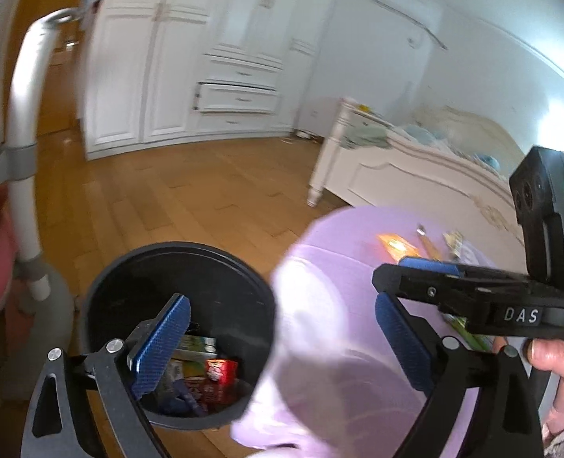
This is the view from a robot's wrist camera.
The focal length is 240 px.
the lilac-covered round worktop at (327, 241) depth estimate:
291mm
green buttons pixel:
no green buttons visible
